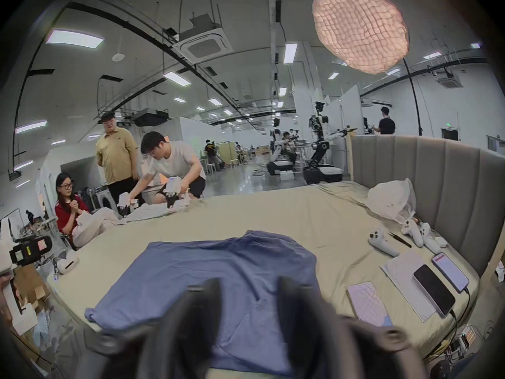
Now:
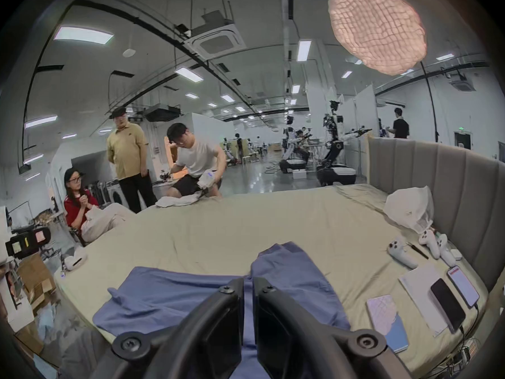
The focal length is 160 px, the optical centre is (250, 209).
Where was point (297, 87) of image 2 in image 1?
[284, 89]
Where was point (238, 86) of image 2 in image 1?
[226, 89]
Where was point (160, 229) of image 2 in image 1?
[149, 230]
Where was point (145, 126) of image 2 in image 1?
[134, 131]
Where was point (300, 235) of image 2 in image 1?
[281, 231]
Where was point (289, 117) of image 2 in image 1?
[276, 119]
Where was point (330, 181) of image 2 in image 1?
[316, 181]
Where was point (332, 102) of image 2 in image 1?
[317, 103]
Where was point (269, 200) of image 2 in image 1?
[251, 199]
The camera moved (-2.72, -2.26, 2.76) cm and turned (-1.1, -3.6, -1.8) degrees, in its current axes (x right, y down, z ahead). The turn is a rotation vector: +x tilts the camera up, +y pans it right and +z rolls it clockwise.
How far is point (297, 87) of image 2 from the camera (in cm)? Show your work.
In image 1: (284, 89)
Lens distortion: too large to triangulate
Depth by eye ~ 523.0 cm
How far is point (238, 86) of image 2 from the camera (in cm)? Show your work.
In image 1: (226, 89)
Lens distortion: too large to triangulate
Depth by eye ~ 598.1 cm
